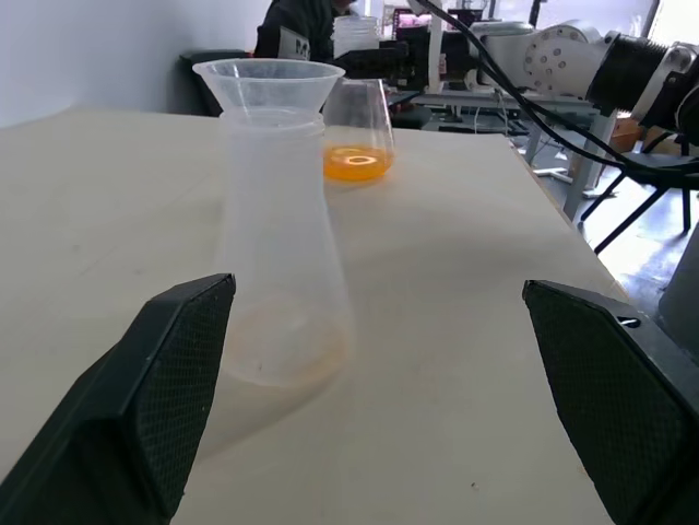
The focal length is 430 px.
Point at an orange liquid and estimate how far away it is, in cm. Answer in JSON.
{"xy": [347, 163], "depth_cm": 43.7}
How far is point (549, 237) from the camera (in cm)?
35.8
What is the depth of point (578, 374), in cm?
8.0
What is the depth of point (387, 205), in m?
0.398
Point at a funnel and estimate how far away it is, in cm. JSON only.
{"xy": [260, 86], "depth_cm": 14.3}
